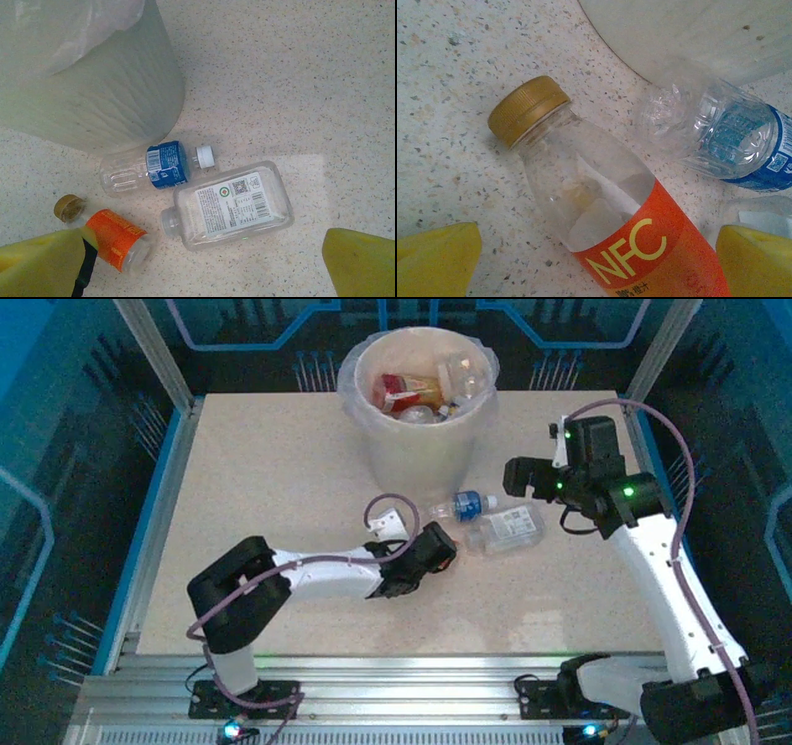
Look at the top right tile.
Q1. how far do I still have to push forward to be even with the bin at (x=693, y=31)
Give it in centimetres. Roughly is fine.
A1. 8 cm forward.

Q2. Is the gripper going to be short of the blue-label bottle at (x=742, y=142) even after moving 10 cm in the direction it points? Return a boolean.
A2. false

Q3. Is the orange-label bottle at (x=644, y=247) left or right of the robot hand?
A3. Right.

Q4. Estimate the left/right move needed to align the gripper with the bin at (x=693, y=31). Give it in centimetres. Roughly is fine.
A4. Should be 5 cm right.

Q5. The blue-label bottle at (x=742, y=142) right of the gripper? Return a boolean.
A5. true

